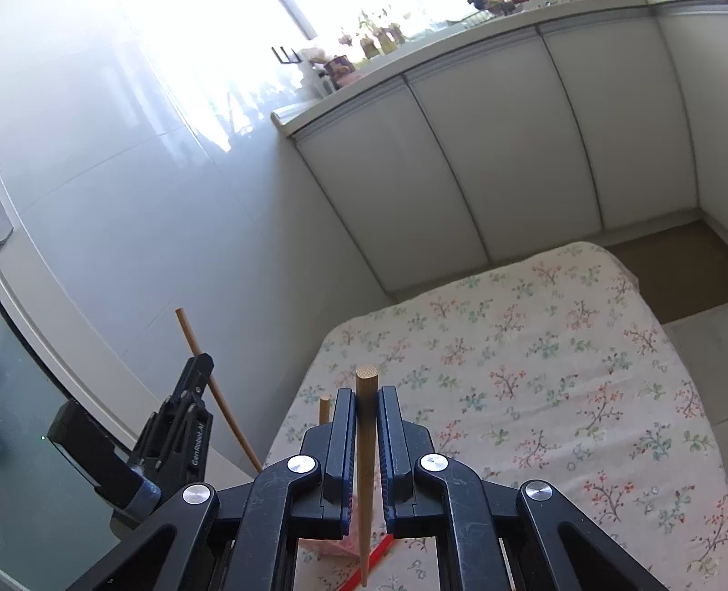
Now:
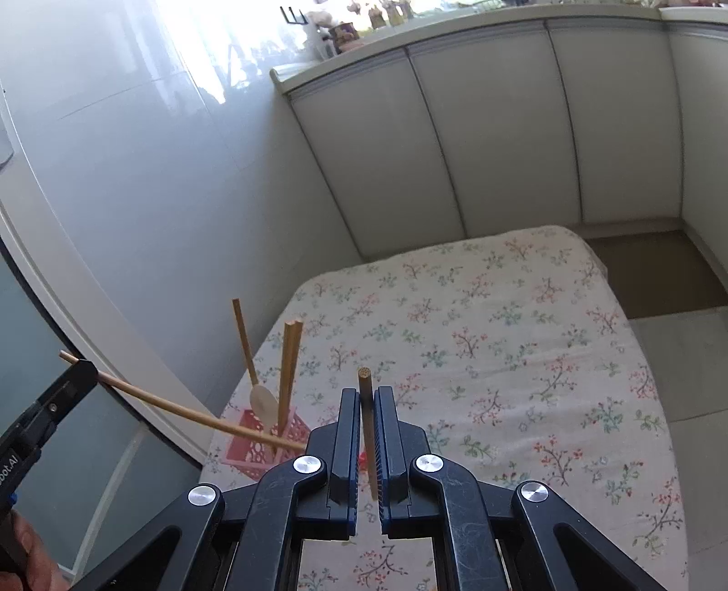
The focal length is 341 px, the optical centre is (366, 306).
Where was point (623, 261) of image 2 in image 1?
[649, 264]
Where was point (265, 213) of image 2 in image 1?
[283, 262]
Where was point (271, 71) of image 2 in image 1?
[272, 114]
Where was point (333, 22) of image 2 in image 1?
[326, 56]
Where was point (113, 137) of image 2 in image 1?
[117, 199]
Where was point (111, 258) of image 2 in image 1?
[129, 325]
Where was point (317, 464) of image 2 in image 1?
on the gripper
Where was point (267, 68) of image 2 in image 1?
[268, 112]
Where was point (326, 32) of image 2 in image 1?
[322, 68]
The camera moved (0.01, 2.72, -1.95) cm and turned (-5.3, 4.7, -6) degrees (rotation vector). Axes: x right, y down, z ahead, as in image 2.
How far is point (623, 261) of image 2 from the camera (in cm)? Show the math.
Match in image 1: (649, 264)
Lens distortion: too large to triangulate
Depth by eye ~ 83.0 cm
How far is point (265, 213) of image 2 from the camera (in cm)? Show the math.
Match in image 1: (283, 262)
Lens distortion: small
Without the rotation = (283, 262) rotated by (5.3, -4.7, 6) degrees = (258, 218)
Disparity in x = 258 - 265 = -7 px, too small to triangulate
Depth by eye ~ 80.5 cm
